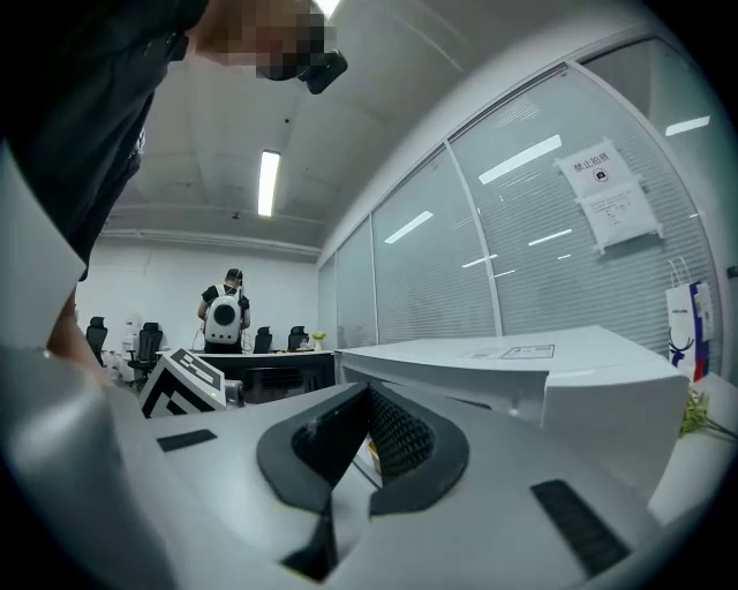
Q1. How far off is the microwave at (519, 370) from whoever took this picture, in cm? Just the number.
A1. 9.1

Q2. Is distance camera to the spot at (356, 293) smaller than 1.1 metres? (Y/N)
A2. N

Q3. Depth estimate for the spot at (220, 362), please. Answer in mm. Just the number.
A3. 234

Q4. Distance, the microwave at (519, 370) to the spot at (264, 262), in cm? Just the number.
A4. 381.0

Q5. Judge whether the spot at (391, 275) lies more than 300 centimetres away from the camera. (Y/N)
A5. N

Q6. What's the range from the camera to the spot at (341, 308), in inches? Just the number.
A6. 91.4

